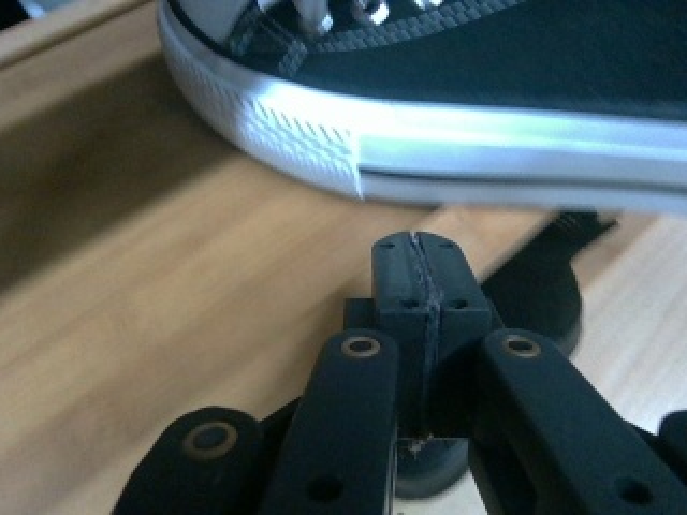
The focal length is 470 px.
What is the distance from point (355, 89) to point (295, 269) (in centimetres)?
5.3

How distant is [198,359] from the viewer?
4.88 inches

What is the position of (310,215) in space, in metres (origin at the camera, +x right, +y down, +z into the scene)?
(-0.010, -0.013, 0.145)

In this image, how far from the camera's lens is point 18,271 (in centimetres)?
14.7

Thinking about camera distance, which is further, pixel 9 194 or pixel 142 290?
pixel 9 194

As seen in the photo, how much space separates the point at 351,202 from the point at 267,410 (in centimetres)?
6.7

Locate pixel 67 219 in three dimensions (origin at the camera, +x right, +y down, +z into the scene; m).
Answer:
(-0.090, -0.012, 0.157)

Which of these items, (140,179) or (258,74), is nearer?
(258,74)

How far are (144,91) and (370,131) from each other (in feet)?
0.36

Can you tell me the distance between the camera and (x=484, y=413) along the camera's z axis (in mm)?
71

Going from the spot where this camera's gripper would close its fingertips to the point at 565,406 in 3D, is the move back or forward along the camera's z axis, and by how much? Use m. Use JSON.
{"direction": "back", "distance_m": 0.059}

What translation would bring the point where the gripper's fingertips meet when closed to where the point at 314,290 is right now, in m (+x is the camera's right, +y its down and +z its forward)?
(-0.024, 0.002, 0.018)

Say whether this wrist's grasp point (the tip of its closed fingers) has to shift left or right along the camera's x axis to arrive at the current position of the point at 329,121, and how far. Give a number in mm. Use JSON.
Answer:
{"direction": "left", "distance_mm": 20}

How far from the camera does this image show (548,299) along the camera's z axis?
0.25 meters

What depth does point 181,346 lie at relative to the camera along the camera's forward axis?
0.13 m

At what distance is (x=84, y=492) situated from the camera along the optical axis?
10.9 cm

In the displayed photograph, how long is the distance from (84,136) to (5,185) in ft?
0.10

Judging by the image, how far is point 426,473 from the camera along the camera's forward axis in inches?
9.16

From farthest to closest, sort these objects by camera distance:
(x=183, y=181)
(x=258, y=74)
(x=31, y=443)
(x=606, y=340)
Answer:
(x=606, y=340) > (x=183, y=181) > (x=258, y=74) > (x=31, y=443)

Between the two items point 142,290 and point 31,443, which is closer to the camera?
point 31,443

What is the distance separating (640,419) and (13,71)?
36.7 centimetres

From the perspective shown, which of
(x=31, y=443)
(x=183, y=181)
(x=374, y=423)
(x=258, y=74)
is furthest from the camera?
(x=183, y=181)

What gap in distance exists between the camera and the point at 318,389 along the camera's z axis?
6.2 cm

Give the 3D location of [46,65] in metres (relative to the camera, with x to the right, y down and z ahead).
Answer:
(-0.127, -0.082, 0.205)

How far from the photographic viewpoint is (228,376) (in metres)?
0.12

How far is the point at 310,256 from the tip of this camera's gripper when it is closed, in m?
0.04

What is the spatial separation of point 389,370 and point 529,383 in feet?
0.06
